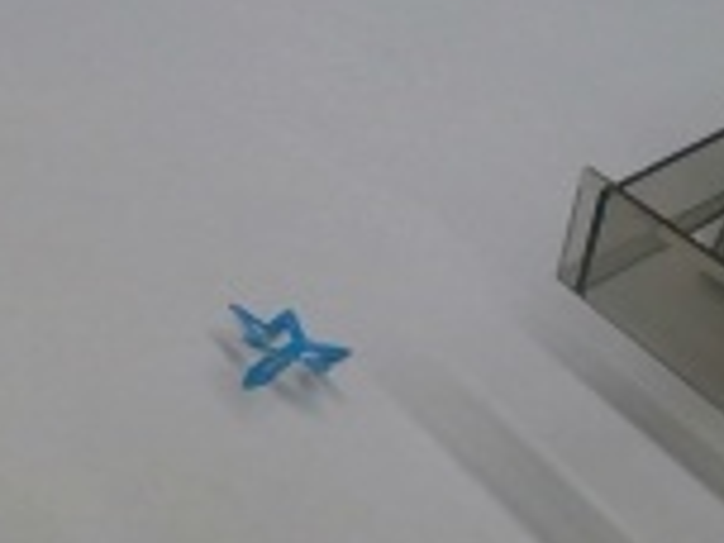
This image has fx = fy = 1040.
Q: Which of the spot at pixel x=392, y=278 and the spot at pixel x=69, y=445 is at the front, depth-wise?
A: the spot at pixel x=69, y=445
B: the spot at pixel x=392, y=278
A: A
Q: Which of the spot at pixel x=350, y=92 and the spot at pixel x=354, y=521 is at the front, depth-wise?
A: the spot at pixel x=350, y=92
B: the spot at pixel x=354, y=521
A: B
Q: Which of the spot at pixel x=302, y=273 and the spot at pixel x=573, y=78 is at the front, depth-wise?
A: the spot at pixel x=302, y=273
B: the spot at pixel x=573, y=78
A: A
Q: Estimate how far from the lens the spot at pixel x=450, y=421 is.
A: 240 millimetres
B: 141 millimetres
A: A
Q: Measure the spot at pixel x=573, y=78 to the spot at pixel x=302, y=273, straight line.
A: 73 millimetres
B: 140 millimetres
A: B
